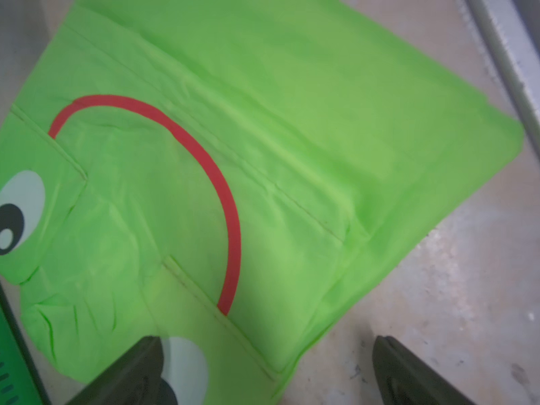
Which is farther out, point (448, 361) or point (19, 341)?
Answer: Probably point (19, 341).
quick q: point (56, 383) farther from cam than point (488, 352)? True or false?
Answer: true
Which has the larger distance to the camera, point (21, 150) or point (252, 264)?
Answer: Point (21, 150) is farther.
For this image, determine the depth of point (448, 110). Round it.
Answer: About 10 centimetres from the camera.
